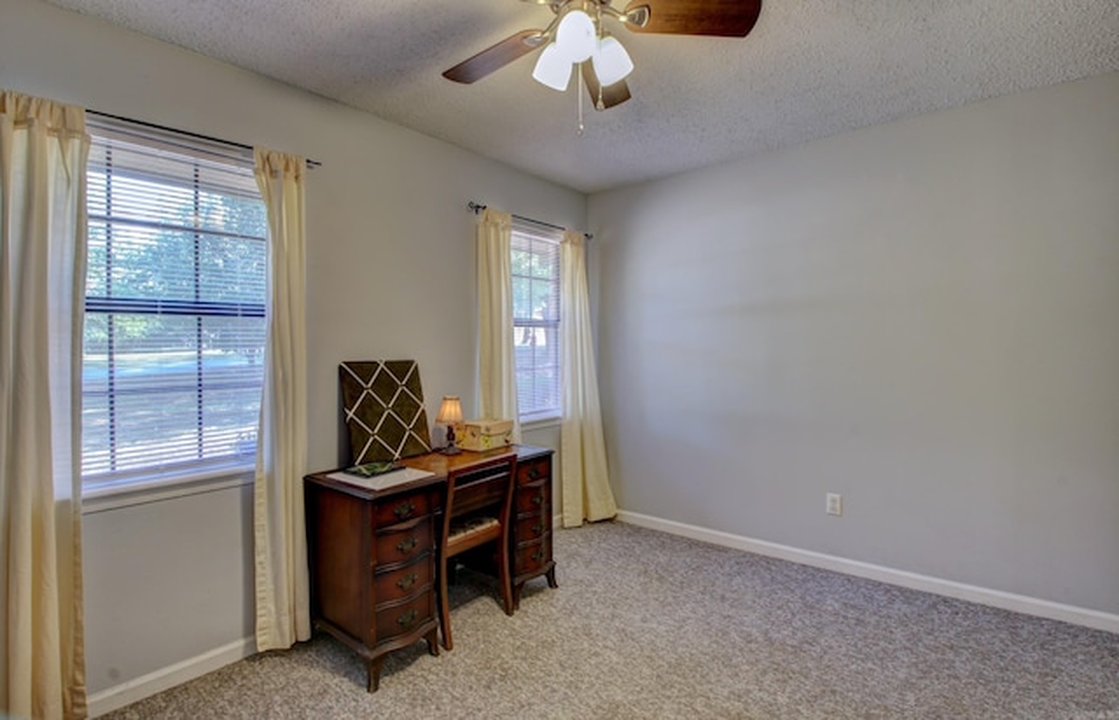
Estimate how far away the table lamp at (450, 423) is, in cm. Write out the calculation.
Endpoints: (456, 396), (447, 454)
Real size ≈ 31.3 cm
Size in the image = √((456 - 447)² + (454 - 396)²) = 59 px
Focal length ≈ 550 px
Depth = focal length × real size / size in the image = 550 × 31.3 / 59 = 291.8 cm
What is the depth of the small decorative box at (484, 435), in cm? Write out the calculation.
Endpoints: (455, 435), (512, 435)
Real size ≈ 30.7 cm
Size in the image = 512 - 455 = 57 px
Depth = focal length × real size / size in the image = 550 × 30.7 / 57 = 296.2 cm
